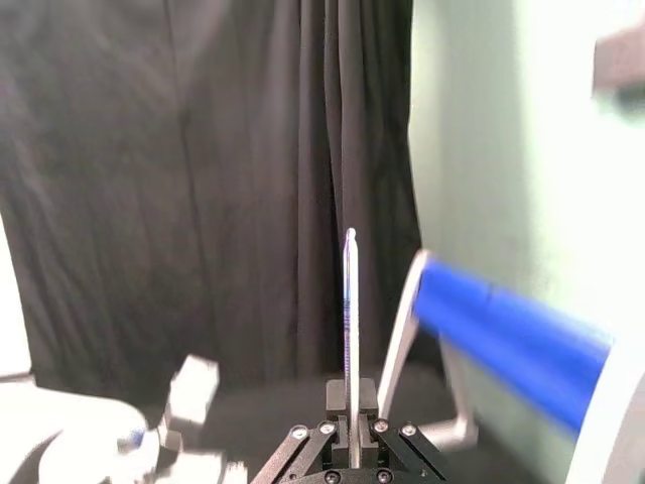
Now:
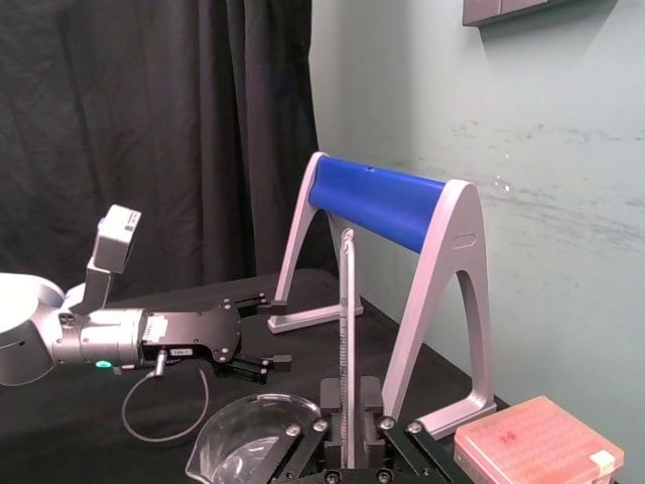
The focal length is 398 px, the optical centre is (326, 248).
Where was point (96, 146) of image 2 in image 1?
[204, 226]
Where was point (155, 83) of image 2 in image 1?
[259, 166]
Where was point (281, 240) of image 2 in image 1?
[379, 327]
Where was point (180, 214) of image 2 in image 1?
[277, 292]
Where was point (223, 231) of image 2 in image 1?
[318, 312]
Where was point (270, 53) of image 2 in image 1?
[369, 135]
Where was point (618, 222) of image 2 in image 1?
out of view
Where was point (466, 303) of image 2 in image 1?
out of view
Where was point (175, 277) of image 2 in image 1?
[270, 355]
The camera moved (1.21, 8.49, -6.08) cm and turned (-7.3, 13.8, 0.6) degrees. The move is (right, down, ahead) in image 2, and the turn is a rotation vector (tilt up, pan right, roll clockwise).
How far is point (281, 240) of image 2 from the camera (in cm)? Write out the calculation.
In image 1: (379, 327)
Lens distortion: small
Corrected for the turn = (379, 327) rotated by (7.3, -13.8, -0.6) degrees = (283, 275)
Parallax in y = 275 - 240 = 35 px
Pixels from centre = 275 - 248 = 27 px
Depth = (focal length * move down - pixels from centre * move ahead) / parallax = (398 * 8.49 - 27 * (-6.08)) / 35 = (3379.02 - (-164.16)) / 35 = 3543.18 / 35 = 101.2 cm
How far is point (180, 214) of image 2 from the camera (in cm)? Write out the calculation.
In image 1: (277, 292)
Lens distortion: small
Corrected for the turn = (277, 292) rotated by (7.3, -13.8, -0.6) degrees = (175, 243)
Parallax in y = 243 - 214 = 29 px
Pixels from centre = 243 - 248 = -5 px
Depth = (focal length * move down - pixels from centre * move ahead) / parallax = (398 * 8.49 - (-5) * (-6.08)) / 29 = (3379.02 - 30.4) / 29 = 3348.62 / 29 = 115.5 cm
